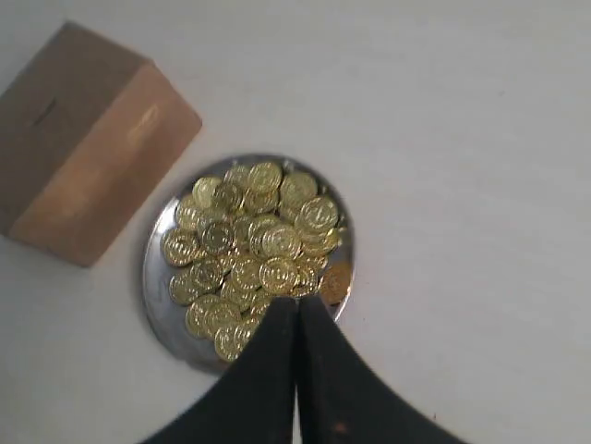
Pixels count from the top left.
<question>What depth would a depth sensor at the camera report for the plate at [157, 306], in centimeters?</question>
<answer>40.9 cm</answer>
<question>How far is the box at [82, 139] from me, looking through this camera, in centimeters?</question>
<answer>37.8 cm</answer>
<question>Estimate how far the plate sits to the left or right of the gripper tips. Report lengths in centimeters.</question>
<answer>Left: 12.1 cm</answer>
<question>I need to line up with the box. How far sideways, in centimeters?</question>
<answer>Left: 17.3 cm</answer>
